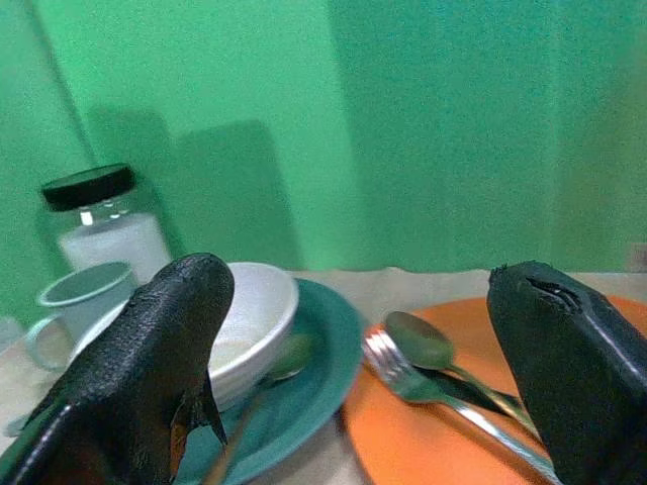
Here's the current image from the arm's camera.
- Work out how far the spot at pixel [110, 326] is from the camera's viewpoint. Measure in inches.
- 2.6in
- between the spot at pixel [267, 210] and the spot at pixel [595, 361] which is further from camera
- the spot at pixel [267, 210]
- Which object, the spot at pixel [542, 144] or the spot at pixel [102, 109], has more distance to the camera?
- the spot at pixel [102, 109]
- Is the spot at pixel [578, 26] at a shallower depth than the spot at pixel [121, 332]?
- nope
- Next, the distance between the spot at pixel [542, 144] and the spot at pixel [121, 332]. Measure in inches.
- 13.9in
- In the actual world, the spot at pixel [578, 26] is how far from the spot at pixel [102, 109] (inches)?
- 18.3in
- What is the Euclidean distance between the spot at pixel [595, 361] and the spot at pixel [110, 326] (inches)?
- 3.1in
